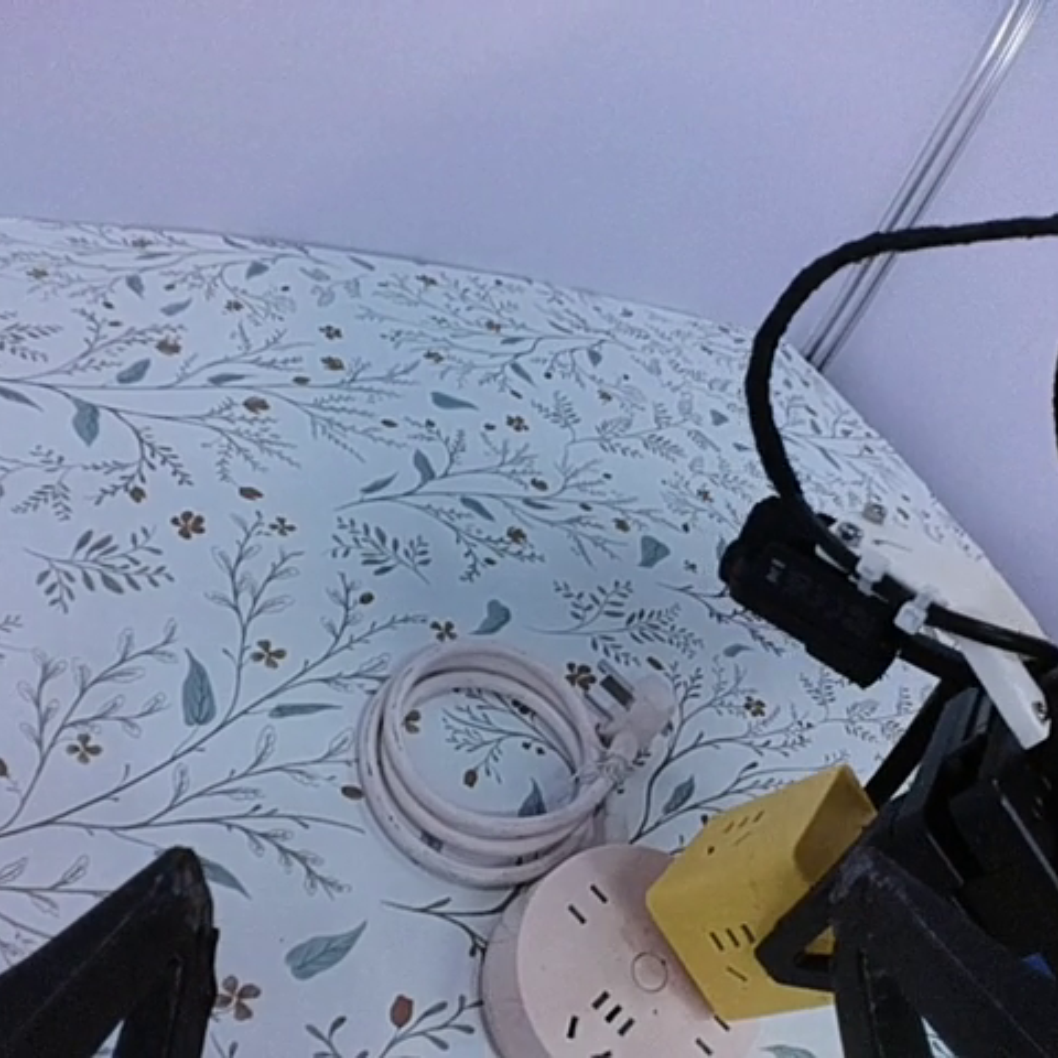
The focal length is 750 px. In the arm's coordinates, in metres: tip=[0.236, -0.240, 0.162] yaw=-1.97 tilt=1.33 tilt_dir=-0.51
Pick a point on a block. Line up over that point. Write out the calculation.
Block: at (765, 893)
Spot straight below the gripper: (320, 1052)
Error right in the picture ≈ 0.103 m
Error up in the picture ≈ 0.037 m
Picture right, in the arm's axes = (cos(yaw), sin(yaw)) = (cos(-1.97), sin(-1.97)) = (-0.389, -0.921)
Picture up, in the arm's axes = (-sin(yaw), cos(yaw)) = (0.921, -0.389)
Move = error right × picture right + error up × picture up = 0.103 × (-0.389, -0.921) + 0.037 × (0.921, -0.389) = (-0.006, -0.109) m
Goal = tip + move = (0.236, -0.240) + (-0.006, -0.109) = (0.230, -0.349) m
Length of the move = √((-0.006)² + (-0.109)²) = 0.109 m
Already lined up (within 0.02 m)? 0.109 ≥ 0.02, so no
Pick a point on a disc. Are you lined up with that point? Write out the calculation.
Disc: at (569, 973)
Spot straight below the gripper: (320, 1052)
Error right in the picture ≈ 0.071 m
Error up in the picture ≈ 0.030 m
Picture right, in the arm's axes = (cos(yaw), sin(yaw)) = (cos(-1.97), sin(-1.97)) = (-0.389, -0.921)
Picture up, in the arm's axes = (-sin(yaw), cos(yaw)) = (0.921, -0.389)
Move = error right × picture right + error up × picture up = 0.071 × (-0.389, -0.921) + 0.030 × (0.921, -0.389) = (0.000, -0.077) m
Goal = tip + move = (0.236, -0.240) + (0.000, -0.077) = (0.236, -0.317) m
Length of the move = √(0.000² + (-0.077)²) = 0.077 m
Lined up (within 0.02 m)? 0.077 ≥ 0.02, so no
